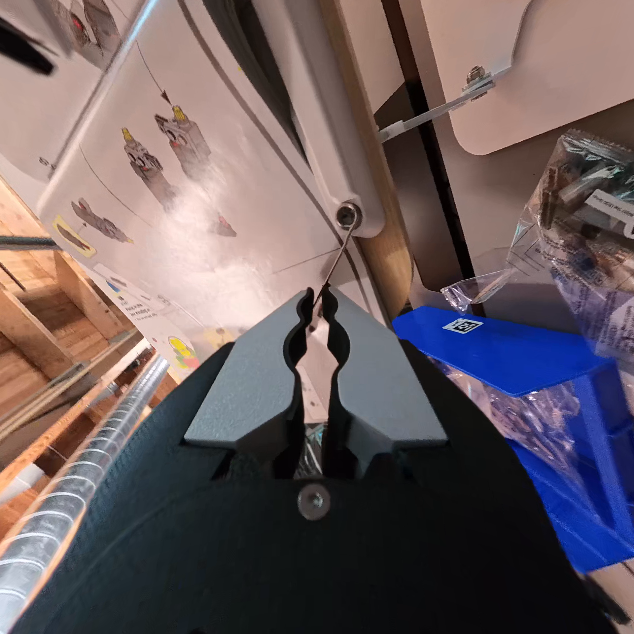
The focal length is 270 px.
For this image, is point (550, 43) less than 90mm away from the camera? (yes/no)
No.
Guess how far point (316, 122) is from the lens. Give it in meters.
0.092m.
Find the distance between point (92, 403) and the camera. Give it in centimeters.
290.1cm.
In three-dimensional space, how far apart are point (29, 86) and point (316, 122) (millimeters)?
158mm.
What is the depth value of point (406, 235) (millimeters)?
128mm.
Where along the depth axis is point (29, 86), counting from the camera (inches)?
5.2in.
